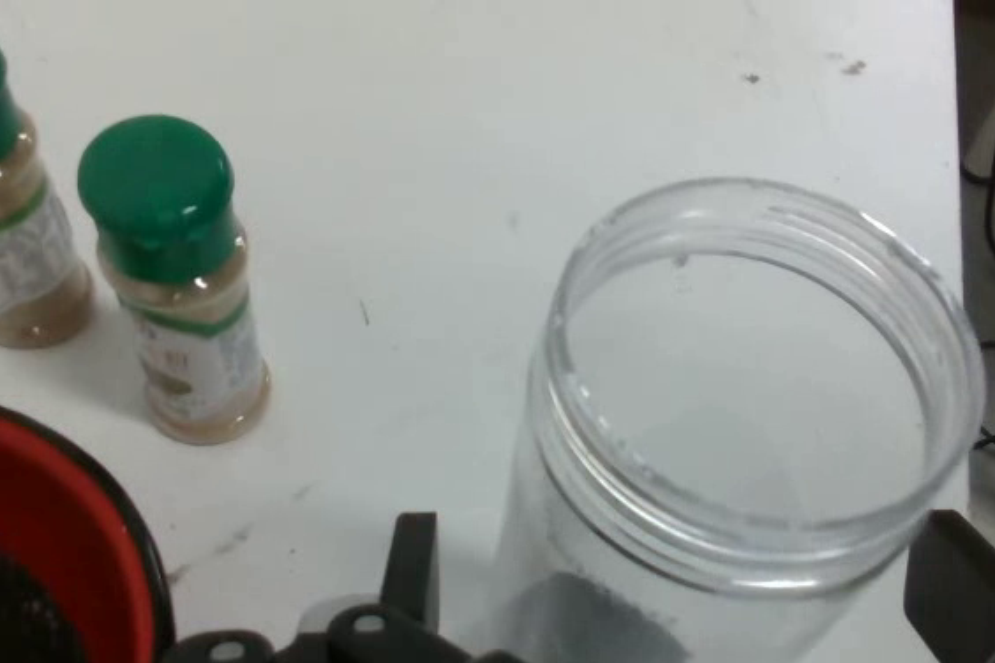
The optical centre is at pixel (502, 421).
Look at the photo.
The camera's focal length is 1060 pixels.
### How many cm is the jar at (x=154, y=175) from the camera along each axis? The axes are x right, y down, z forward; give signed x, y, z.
(-8.3, -5.9, 25.8)

